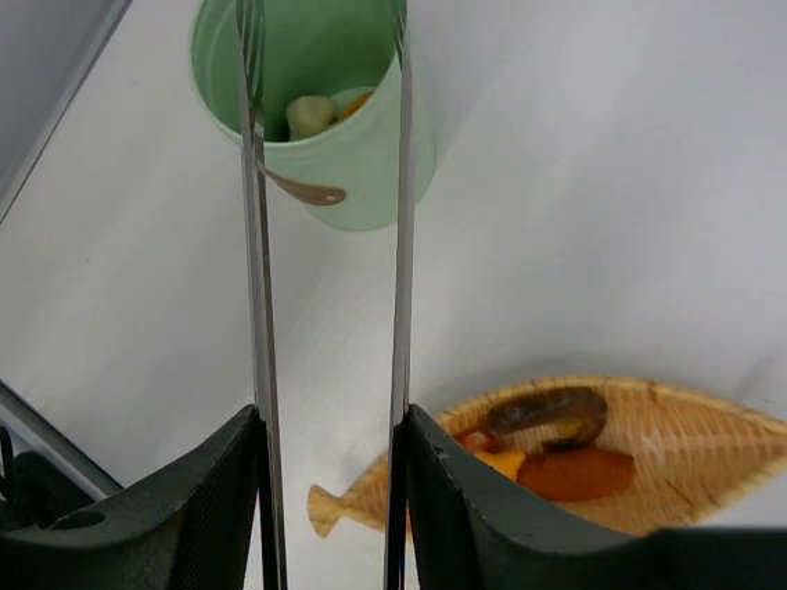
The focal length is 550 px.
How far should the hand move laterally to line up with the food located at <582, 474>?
About 15.0 cm to the right, I think.
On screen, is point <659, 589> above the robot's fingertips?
No.
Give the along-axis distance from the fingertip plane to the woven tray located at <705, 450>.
Roughly 6.9 cm.
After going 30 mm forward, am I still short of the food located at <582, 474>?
yes
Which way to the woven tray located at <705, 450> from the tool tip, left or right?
Right, as far as I can tell.
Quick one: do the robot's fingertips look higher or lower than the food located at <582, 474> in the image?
The robot's fingertips are higher in the image.
